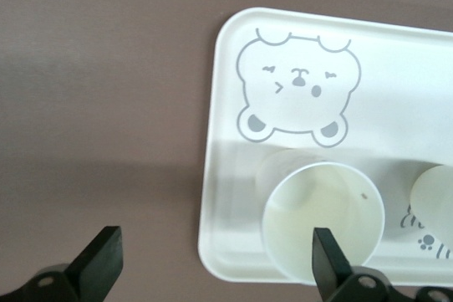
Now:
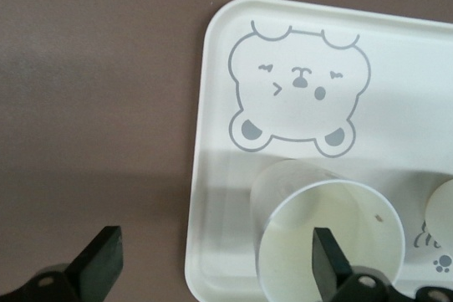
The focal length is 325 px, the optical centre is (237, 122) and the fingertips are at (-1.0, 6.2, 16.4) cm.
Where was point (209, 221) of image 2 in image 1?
[220, 203]
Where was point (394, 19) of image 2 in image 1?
[381, 26]
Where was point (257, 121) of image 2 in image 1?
[261, 116]
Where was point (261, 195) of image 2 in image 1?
[264, 178]
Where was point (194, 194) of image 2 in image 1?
[206, 179]
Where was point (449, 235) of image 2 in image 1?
[431, 217]
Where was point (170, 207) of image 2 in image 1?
[185, 191]
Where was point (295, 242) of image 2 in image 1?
[293, 221]
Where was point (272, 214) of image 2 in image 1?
[272, 194]
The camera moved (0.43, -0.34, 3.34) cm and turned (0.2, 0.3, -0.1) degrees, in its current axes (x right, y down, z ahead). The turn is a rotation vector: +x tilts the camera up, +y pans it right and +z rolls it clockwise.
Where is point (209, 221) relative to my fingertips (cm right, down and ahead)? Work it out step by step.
In image 1: (220, 203)
Lens distortion: small
With the camera's turn undone = (220, 203) rotated by (-0.2, -0.3, 0.1) degrees = (218, 204)
Shift in y = 204 - 221 = -17 px
Pixels from centre = 204 - 122 = 82 px
Depth = (focal length × move down - pixels from centre × move ahead) / shift = (325 × (-0.34) - 82 × 3.34) / (-17) = (-110.5 - 273.88) / (-17) = -384.38 / (-17) = 22.6 cm
Right of the camera = (x - centre x) × depth / focal length = (209 - 237) × 22.6 / 325 = -1.9 cm
Down from the camera = (y - centre y) × depth / focal length = (221 - 122) × 22.6 / 325 = 6.9 cm
From the fingertips = (right, down, depth) - fingertips = (-1.9, 6.9, 22.6) - (-1.0, 6.2, 16.4) = (-0.9, 0.7, 6.2) cm
Would the fingertips close on that exact spot? no
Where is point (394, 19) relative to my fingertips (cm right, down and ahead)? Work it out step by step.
In image 1: (381, 26)
Lens distortion: small
With the camera's turn undone = (381, 26) rotated by (-0.2, -0.3, 0.1) degrees = (379, 28)
Shift in x = 379 - 394 = -15 px
Pixels from centre = 379 - 237 = 142 px
Depth = (focal length × move right - pixels from centre × move ahead) / shift = (325 × 0.43 - 142 × 3.34) / (-15) = (139.75 - 474.28) / (-15) = -334.53 / (-15) = 22.3 cm
Right of the camera = (x - centre x) × depth / focal length = (394 - 237) × 22.3 / 325 = 10.8 cm
Down from the camera = (y - centre y) × depth / focal length = (19 - 122) × 22.3 / 325 = -7.1 cm
From the fingertips = (right, down, depth) - fingertips = (10.8, -7.1, 22.3) - (-1.0, 6.2, 16.4) = (11.8, -13.3, 5.9) cm
Would the fingertips close on that exact spot? no
